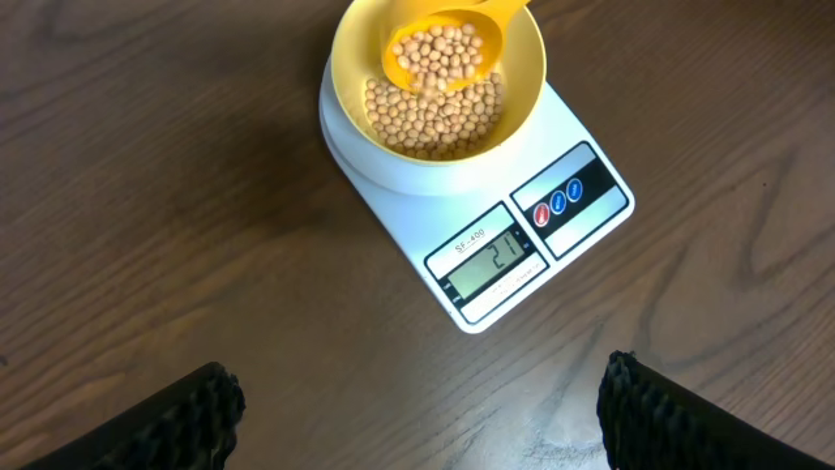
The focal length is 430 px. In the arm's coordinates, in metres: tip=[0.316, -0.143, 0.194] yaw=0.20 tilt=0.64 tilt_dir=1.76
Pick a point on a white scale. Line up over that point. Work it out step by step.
White scale: pixel (488, 240)
Going straight down, the gripper lands at: (416, 337)
Offset right in the image: about 0.047 m
Offset up in the image: about 0.064 m
Image right, in the arm's axes = (cos(yaw), sin(yaw)) = (cos(0.20), sin(0.20)) = (0.980, 0.199)
Image up, in the arm's axes = (-sin(yaw), cos(yaw)) = (-0.199, 0.980)
Move = offset right * image right + offset up * image up = 0.047 * (0.980, 0.199) + 0.064 * (-0.199, 0.980) = (0.033, 0.072) m
Target = tip + move = (0.316, -0.143) + (0.033, 0.072) = (0.349, -0.071) m
Distance to move = sqrt(0.033^2 + 0.072^2) = 0.079 m
Lined up before moving (within 0.02 m)? 0.079 >= 0.02, so no
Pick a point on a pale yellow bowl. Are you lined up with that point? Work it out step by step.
Pale yellow bowl: pixel (355, 54)
Going straight down, the gripper lands at: (416, 337)
Offset right in the image: about -0.037 m
Offset up in the image: about 0.165 m
Image right, in the arm's axes = (cos(yaw), sin(yaw)) = (cos(0.20), sin(0.20)) = (0.980, 0.199)
Image up, in the arm's axes = (-sin(yaw), cos(yaw)) = (-0.199, 0.980)
Move = offset right * image right + offset up * image up = -0.037 * (0.980, 0.199) + 0.165 * (-0.199, 0.980) = (-0.069, 0.154) m
Target = tip + move = (0.316, -0.143) + (-0.069, 0.154) = (0.247, 0.011) m
Distance to move = sqrt((-0.069)^2 + 0.154^2) = 0.169 m
Lined up (within 0.02 m)? 0.169 >= 0.02, so no
